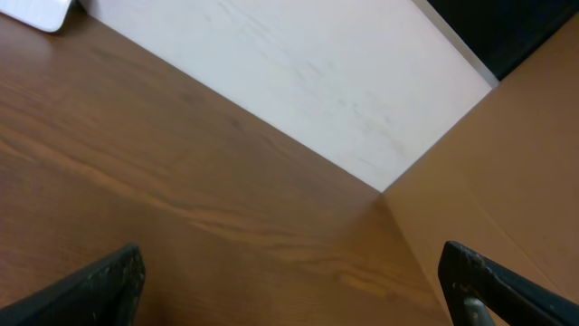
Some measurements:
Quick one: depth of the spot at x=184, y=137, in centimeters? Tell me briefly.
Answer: Close to 40.7 centimeters.
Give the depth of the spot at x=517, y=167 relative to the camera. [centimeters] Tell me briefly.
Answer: Somewhere near 52.8 centimeters.
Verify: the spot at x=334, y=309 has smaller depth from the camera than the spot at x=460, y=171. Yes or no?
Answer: Yes.
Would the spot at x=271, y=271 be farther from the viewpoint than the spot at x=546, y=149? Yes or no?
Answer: No.
